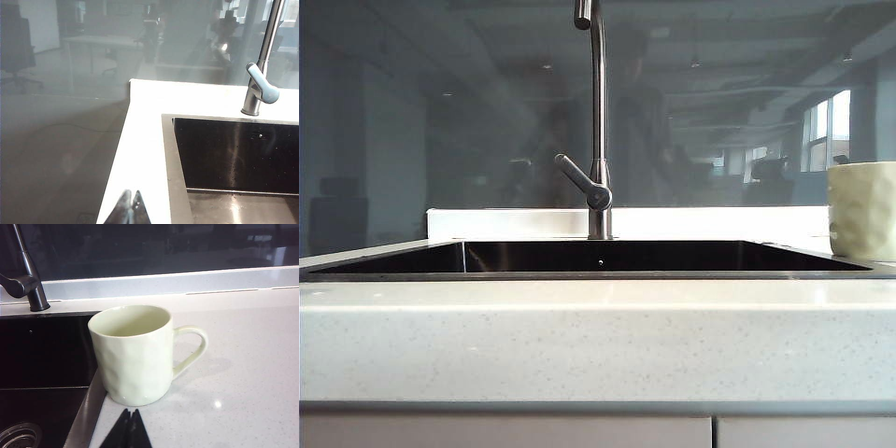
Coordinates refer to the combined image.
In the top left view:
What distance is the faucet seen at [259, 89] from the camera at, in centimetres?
49.0
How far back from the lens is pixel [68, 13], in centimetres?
54.8
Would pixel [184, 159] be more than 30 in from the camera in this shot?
No.
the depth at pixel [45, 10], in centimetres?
54.2
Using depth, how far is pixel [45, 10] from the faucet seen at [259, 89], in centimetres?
56.0
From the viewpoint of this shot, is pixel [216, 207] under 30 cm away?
No.
